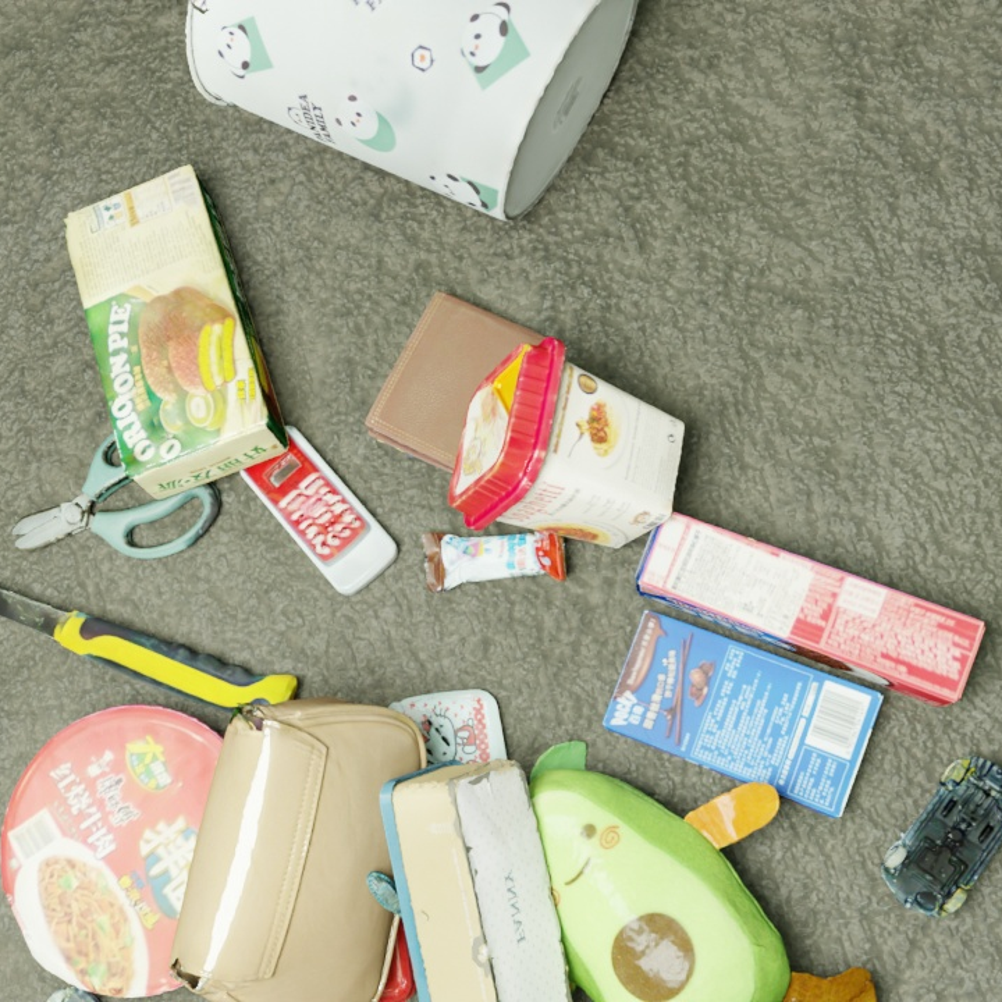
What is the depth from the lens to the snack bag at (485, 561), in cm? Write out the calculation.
Opposite edges: (425, 561), (564, 560)
Actual size across the view: about 9.9 cm
Apparent size = sqrt((564 - 425)^2 + (561 - 560)^2) = 139 px
Focal length: about 1280 px
Depth = focal length * actual size / apparent size = 1280 * 9.9 / 139 = 91.2 cm
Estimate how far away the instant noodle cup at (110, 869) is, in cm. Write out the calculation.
Opposite edges: (110, 707), (112, 997)
Actual size across the view: about 20.3 cm
Apparent size = sqrt((112 - 110)^2 + (997 - 707)^2) = 290 px
Depth = focal length * actual size / apparent size = 1280 * 20.3 / 290 = 89.6 cm
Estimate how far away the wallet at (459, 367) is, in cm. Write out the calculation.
Opposite edges: (489, 311), (409, 454)
Actual size across the view: about 12.0 cm
Apparent size = sqrt((489 - 409)^2 + (454 - 311)^2) = 164 px
Depth = focal length * actual size / apparent size = 1280 * 12.0 / 164 = 93.7 cm
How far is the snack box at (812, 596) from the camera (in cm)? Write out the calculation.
Opposite edges: (645, 550), (972, 666)
Actual size across the view: about 22.7 cm
Apparent size = sqrt((972 - 645)^2 + (666 - 550)^2) = 347 px
Depth = focal length * actual size / apparent size = 1280 * 22.7 / 347 = 83.7 cm
